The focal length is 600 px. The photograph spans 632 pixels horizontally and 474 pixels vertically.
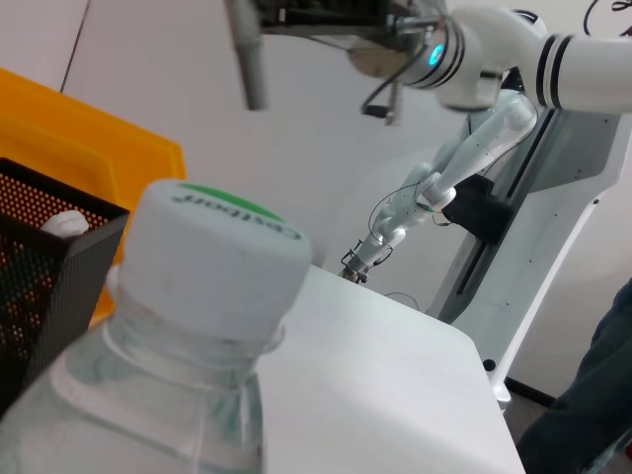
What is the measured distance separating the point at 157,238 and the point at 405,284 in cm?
213.6

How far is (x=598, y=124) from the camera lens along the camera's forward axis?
1775 millimetres

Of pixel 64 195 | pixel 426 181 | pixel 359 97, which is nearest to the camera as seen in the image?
pixel 64 195

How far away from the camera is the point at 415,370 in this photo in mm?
554

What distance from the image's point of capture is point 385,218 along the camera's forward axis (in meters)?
1.91

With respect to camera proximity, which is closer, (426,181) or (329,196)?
(329,196)

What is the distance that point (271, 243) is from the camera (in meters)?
0.10

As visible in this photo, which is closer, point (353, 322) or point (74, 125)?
point (74, 125)

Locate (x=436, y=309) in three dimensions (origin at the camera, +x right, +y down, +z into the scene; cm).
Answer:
(42.7, 23.6, 201.4)

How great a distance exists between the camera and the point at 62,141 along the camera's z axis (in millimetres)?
345

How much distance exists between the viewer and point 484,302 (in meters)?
1.89

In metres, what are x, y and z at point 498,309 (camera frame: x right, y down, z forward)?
(0.588, 0.220, 1.883)

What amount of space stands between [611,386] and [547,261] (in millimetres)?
612

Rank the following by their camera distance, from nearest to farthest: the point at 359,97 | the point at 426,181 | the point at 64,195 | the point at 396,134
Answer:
the point at 64,195, the point at 359,97, the point at 426,181, the point at 396,134

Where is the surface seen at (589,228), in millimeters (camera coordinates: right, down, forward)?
(1166, -44, 2531)

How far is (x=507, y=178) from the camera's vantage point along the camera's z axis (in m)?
1.92

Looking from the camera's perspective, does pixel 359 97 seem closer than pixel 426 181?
Yes

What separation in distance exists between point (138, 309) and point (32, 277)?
0.17 m

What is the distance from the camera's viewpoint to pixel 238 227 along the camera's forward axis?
0.319 feet

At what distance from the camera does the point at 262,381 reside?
42.3cm

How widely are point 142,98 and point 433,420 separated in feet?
1.78

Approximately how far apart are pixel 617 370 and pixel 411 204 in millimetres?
757

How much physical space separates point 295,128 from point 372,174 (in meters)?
1.84
